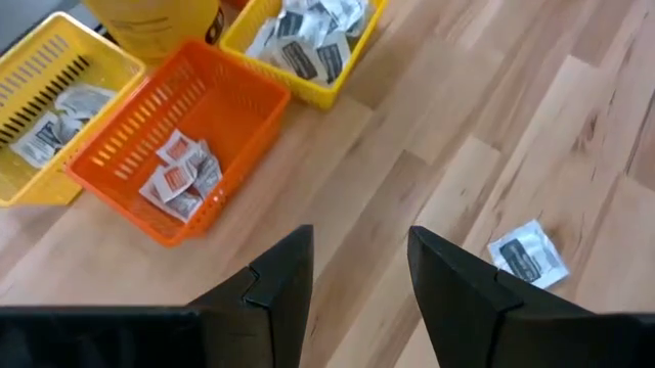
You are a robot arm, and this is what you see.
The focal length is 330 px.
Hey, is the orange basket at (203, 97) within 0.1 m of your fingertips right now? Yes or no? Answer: No.
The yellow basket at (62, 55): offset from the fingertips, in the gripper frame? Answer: Left 0.266 m, up 0.066 m and forward 0.241 m.
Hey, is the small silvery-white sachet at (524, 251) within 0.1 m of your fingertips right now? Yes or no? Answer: No.
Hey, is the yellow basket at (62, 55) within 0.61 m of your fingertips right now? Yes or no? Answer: Yes.
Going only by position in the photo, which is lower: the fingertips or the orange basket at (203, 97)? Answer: The fingertips.
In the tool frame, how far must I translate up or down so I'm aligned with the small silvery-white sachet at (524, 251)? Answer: Down 0.095 m.
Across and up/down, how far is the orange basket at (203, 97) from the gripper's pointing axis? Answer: Left 0.138 m and up 0.027 m.
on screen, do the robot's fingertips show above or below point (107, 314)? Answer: Above.
